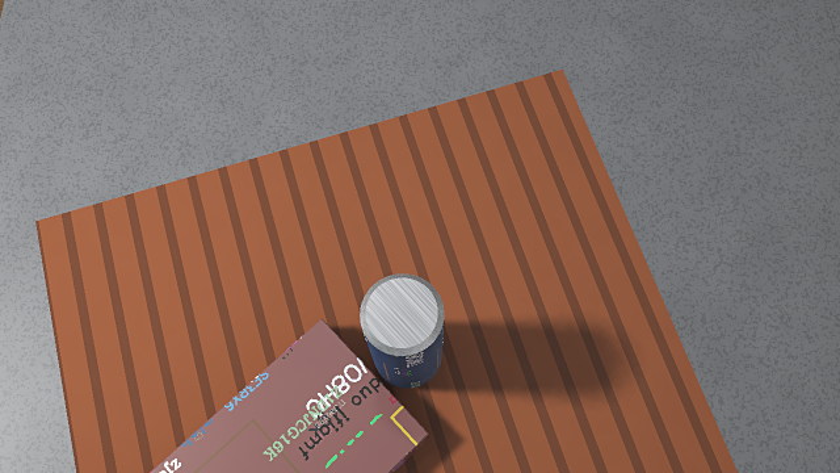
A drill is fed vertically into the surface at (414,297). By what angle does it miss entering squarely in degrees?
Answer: 0°
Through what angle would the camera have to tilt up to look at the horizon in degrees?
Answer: 70°
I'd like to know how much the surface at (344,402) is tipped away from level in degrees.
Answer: 0°
